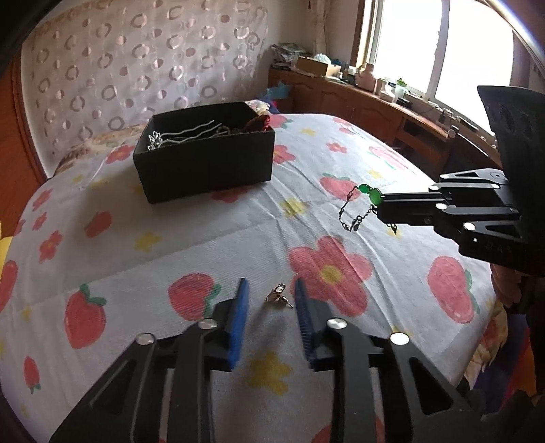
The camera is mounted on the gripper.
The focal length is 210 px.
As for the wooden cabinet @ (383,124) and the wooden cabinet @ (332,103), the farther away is the wooden cabinet @ (332,103).
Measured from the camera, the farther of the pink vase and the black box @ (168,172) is the pink vase.
